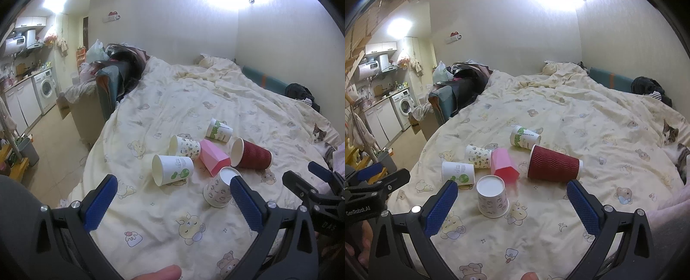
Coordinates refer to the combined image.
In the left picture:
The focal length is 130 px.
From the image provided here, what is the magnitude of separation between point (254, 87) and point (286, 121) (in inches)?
20.70

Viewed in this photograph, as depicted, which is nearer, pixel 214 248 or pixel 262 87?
pixel 214 248

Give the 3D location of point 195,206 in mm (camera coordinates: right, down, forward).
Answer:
(45, 139, 242)

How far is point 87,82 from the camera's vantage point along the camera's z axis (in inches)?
27.05

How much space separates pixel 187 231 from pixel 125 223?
0.356ft

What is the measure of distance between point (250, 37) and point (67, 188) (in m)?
2.49

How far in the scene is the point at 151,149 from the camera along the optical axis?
39.3cm

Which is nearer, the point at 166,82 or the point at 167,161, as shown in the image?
the point at 167,161

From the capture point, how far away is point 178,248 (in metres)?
0.17

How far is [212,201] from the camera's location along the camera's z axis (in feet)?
0.82

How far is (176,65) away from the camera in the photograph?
1.36 meters

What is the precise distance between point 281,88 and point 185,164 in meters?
1.27

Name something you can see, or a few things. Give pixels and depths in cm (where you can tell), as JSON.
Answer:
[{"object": "sofa", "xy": [94, 96], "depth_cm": 69.1}, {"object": "washing machine", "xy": [46, 90]}, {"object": "green-print cup", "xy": [218, 130], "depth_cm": 41.5}, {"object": "pink faceted cup", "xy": [213, 157], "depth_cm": 31.1}, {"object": "green globe", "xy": [185, 173], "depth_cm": 28.4}, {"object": "floor", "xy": [56, 151]}]

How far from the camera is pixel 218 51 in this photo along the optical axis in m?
1.49

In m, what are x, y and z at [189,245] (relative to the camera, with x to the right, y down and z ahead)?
(0.029, 0.187, 0.176)

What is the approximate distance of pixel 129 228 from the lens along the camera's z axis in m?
0.17

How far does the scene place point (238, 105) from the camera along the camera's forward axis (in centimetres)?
65.4

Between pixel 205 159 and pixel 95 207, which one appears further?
pixel 205 159
